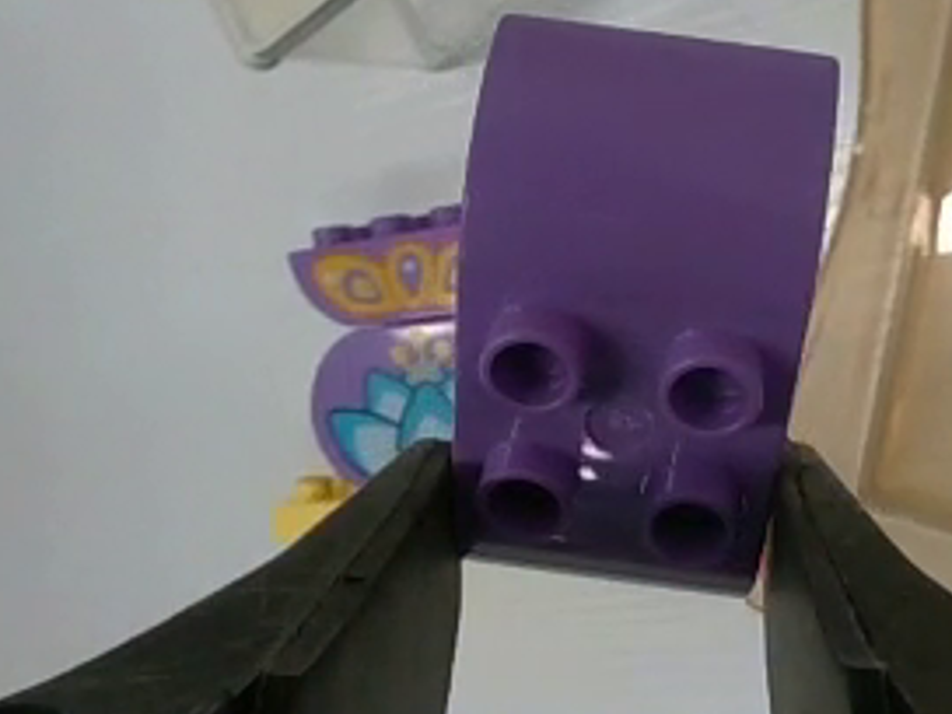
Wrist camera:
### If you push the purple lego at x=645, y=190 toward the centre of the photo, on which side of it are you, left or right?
right

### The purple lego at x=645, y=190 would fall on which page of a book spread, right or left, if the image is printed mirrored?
left

